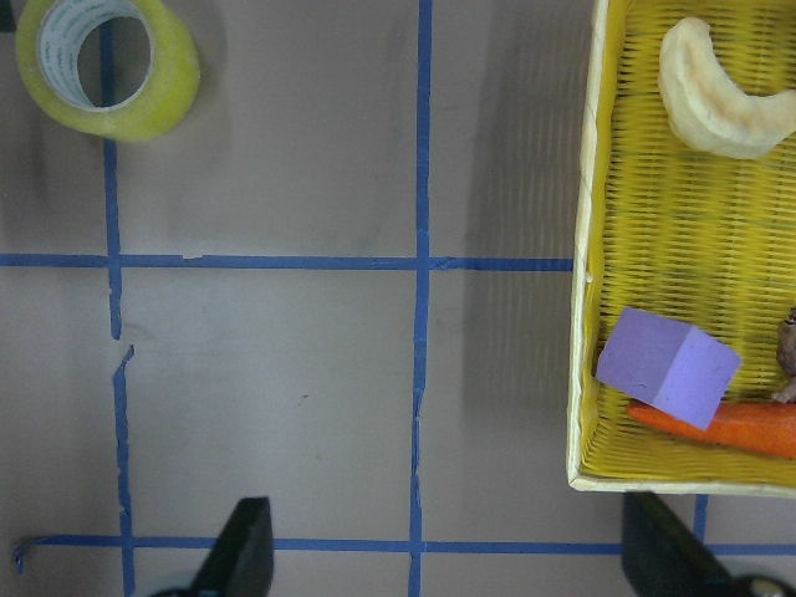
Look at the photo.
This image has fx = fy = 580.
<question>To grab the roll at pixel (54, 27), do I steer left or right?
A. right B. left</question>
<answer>B. left</answer>
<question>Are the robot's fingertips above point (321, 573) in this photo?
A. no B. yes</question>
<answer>B. yes</answer>
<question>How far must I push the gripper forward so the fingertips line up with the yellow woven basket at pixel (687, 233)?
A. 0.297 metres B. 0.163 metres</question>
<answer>A. 0.297 metres</answer>
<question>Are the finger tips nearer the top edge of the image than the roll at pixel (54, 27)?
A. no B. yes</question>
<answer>A. no</answer>
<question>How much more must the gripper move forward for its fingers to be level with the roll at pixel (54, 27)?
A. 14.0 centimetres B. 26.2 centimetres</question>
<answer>B. 26.2 centimetres</answer>
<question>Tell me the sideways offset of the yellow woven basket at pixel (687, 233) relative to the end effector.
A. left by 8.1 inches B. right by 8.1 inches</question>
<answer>B. right by 8.1 inches</answer>
